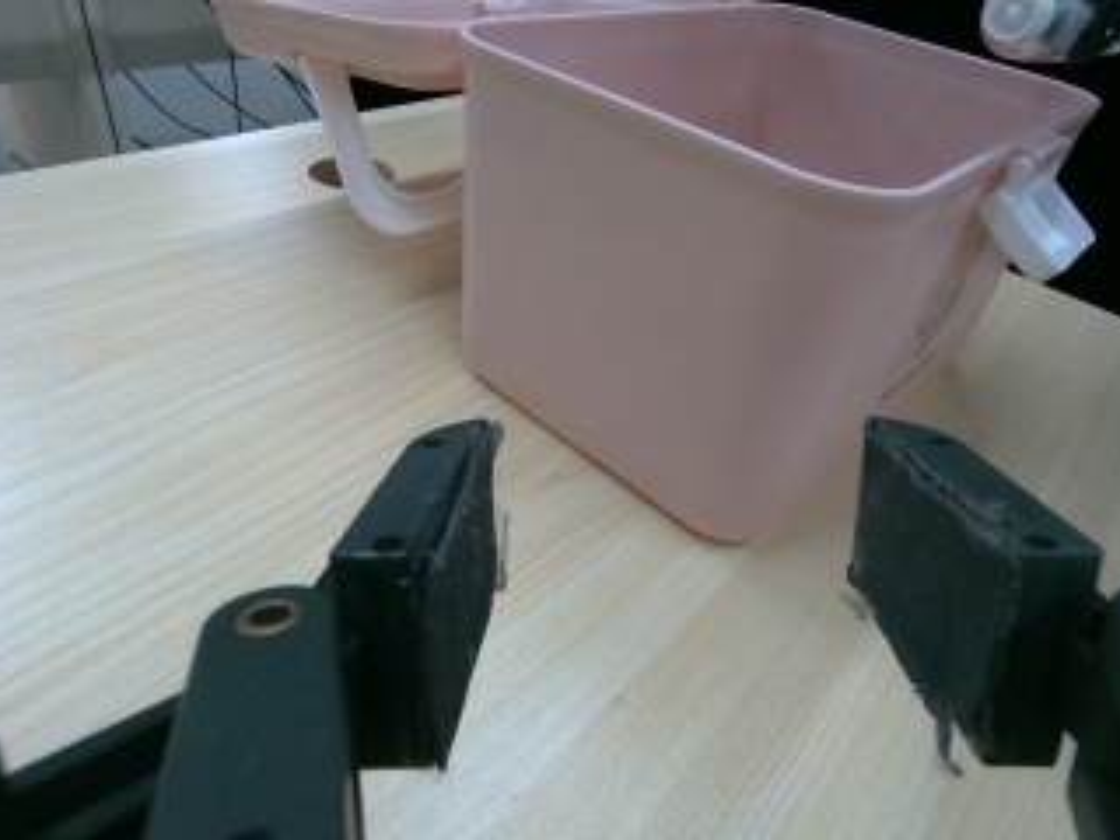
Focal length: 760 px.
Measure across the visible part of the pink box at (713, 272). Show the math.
Physical size ≈ 19.3 cm
Edges: (463, 272), (1051, 272)
Size in pixels = 1051 - 463 = 588 px
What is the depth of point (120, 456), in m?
0.245
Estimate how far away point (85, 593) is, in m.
0.204
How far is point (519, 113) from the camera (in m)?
0.227
